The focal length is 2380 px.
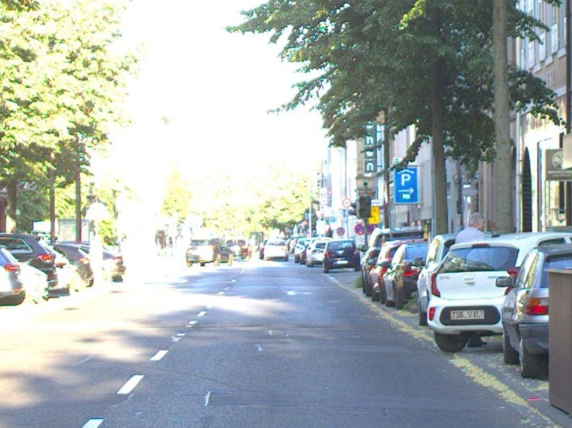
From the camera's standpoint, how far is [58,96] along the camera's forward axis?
56.4 m

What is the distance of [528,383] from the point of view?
2382 cm

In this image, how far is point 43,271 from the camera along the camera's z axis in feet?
191

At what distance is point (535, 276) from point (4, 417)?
9442 mm

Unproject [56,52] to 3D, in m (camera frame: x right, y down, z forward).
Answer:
(-5.63, -3.95, 58.50)

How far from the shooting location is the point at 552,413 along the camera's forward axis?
20.3 m

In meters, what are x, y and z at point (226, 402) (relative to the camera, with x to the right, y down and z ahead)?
(-0.51, 1.62, 20.46)

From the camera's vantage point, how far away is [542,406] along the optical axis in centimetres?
2119

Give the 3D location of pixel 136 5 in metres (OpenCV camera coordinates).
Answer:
(-4.25, -5.91, 67.89)

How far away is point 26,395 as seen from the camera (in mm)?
21923

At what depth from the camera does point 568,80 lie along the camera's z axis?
189ft

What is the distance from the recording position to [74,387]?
892 inches

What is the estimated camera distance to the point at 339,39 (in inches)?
1928
